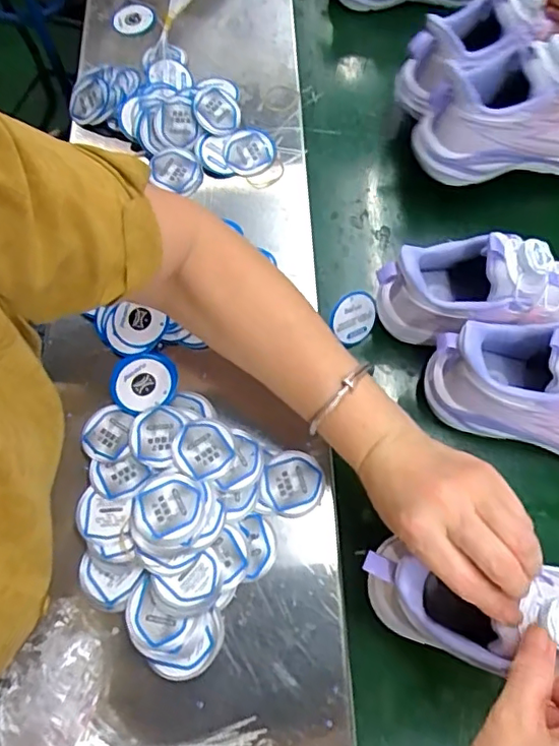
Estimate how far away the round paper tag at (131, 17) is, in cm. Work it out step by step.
Edge pixels: (112, 19), (155, 19)
Physical size ≈ 4.8 cm
Apparent size = 155 - 112 = 43 px
Focal length ≈ 580 px
Distance from the camera = focal length * physical size / apparent size = 580 * 4.8 / 43 = 64.7 cm
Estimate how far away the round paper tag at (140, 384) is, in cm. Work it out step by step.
Edge pixels: (109, 383), (178, 383)
Physical size ≈ 5.6 cm
Apparent size = 178 - 109 = 69 px
Distance from the camera = focal length * physical size / apparent size = 580 * 5.6 / 69 = 47.1 cm
